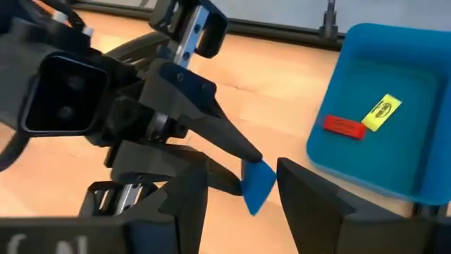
aligned with the blue eraser @ (x=257, y=185) within 3 cm? Answer: yep
How far to go forward till I'm level with the yellow eraser @ (x=381, y=112)? In cm, please. Tell me briefly. Answer: About 18.7 cm along the axis.
How far ahead, along the approach direction, is the teal bin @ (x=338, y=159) from the gripper fingers? In cm, please. Answer in a sentence. Answer: The teal bin is 16.7 cm ahead.
Do we move right or left to line up with the red block? Tell me briefly. Answer: Right!
lateral delta fingertips to the yellow eraser @ (x=381, y=112)
In cm, please. Tell me briefly. Answer: Just about 19.3 cm right.
After going 7.8 cm forward, am I still short of the red block? Answer: yep
